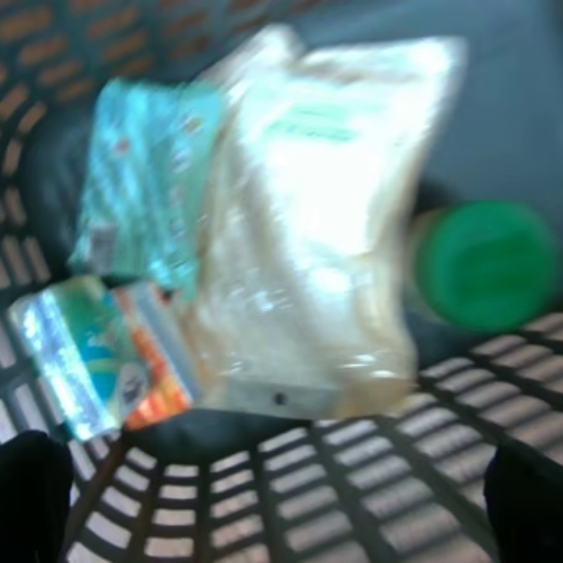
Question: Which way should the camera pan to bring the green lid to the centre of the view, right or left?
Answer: right

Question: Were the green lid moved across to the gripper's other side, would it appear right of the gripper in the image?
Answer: no

